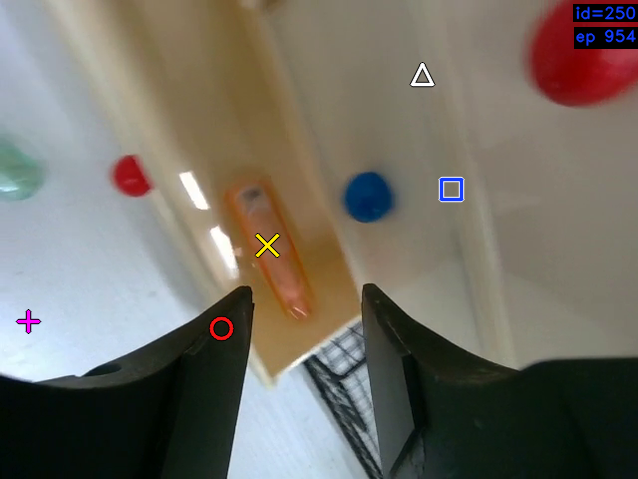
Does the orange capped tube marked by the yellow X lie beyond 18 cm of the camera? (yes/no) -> yes
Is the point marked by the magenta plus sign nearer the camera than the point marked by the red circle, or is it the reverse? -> the point marked by the red circle
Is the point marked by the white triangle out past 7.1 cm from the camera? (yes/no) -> yes
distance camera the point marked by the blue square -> 11.3 cm
